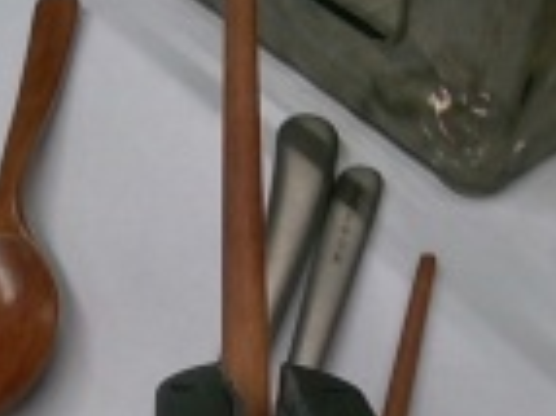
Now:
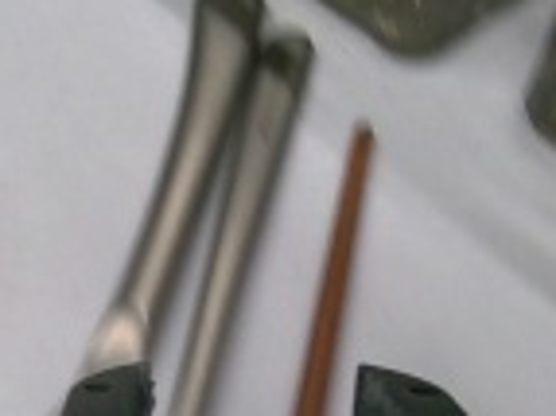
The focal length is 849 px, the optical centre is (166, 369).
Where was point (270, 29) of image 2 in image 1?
[345, 166]
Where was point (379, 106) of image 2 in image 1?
[442, 236]
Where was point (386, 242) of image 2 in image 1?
[447, 361]
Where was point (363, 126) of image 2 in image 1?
[429, 256]
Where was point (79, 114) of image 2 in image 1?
[171, 234]
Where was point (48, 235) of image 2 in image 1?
[141, 341]
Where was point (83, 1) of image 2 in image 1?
[176, 133]
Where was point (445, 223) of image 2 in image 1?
[501, 345]
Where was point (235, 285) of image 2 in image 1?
hidden
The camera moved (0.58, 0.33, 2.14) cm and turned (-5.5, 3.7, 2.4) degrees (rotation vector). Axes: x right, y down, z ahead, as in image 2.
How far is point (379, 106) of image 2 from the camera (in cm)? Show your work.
Match in image 1: (442, 236)
Lens distortion: small
With the camera's turn undone = (442, 236) rotated by (5.5, -3.7, -2.4) degrees = (380, 144)
Parallax in y = 144 - 106 = 38 px
Pixels from centre = 144 - 369 = -225 px
Depth = (focal length * move down - pixels from centre * move ahead) / parallax = (849 * 0.33 - (-225) * 2.14) / 38 = (280.17 - (-481.5)) / 38 = 761.67 / 38 = 20.0 cm
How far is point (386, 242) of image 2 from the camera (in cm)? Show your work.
Match in image 1: (447, 361)
Lens distortion: small
With the camera's turn undone = (447, 361) rotated by (5.5, -3.7, -2.4) degrees = (387, 270)
Parallax in y = 270 - 242 = 28 px
Pixels from centre = 270 - 369 = -99 px
Depth = (focal length * move down - pixels from centre * move ahead) / parallax = (849 * 0.33 - (-99) * 2.14) / 28 = (280.17 - (-211.86)) / 28 = 492.03 / 28 = 17.6 cm
